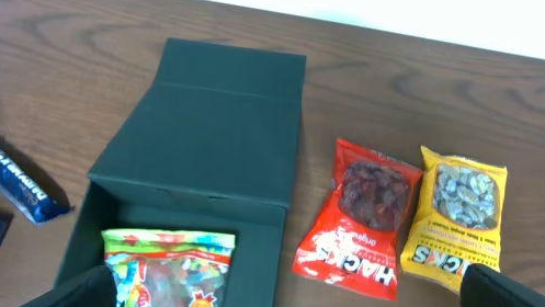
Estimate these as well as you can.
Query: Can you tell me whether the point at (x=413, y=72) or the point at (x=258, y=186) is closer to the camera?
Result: point at (x=258, y=186)
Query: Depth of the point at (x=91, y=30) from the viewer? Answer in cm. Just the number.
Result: 52.2
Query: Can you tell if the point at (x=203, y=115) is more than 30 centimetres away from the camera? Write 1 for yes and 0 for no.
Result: 1
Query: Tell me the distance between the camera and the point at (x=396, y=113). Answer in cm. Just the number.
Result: 47.9
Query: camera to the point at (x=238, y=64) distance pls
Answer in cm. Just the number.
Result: 50.3
